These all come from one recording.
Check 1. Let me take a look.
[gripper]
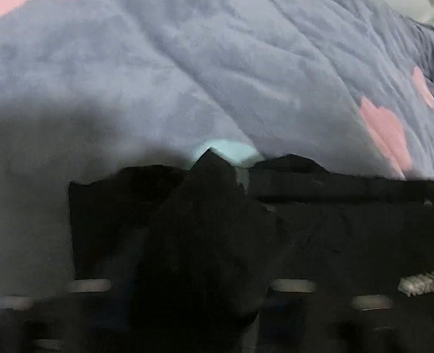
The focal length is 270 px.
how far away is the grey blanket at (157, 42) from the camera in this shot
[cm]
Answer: Roughly 18.8cm.
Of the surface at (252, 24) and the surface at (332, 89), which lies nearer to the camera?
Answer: The nearer one is the surface at (252, 24).
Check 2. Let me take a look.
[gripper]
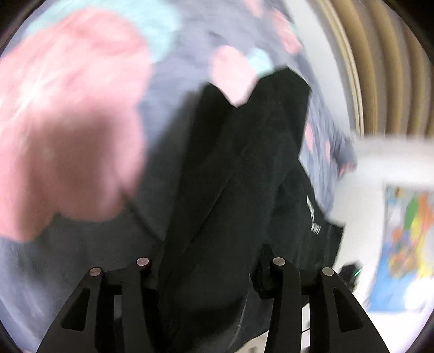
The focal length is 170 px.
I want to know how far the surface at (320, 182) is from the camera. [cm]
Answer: Its depth is about 64.1cm.
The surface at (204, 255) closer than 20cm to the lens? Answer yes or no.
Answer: Yes.
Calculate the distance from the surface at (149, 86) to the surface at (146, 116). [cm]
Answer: That's roughly 3.0cm.
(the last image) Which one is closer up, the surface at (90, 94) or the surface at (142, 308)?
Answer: The surface at (142, 308) is nearer.
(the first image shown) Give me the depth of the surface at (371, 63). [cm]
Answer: Roughly 39.7cm from the viewpoint.
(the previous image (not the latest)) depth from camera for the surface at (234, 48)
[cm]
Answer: It's about 23.1cm away.
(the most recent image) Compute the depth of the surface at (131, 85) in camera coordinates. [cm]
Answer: About 10.6cm from the camera.
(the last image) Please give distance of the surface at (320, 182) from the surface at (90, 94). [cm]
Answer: Close to 79.5cm.
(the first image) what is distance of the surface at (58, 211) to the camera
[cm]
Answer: Maybe 12.7cm.
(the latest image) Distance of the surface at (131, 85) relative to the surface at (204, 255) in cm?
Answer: Roughly 13.3cm in a straight line.
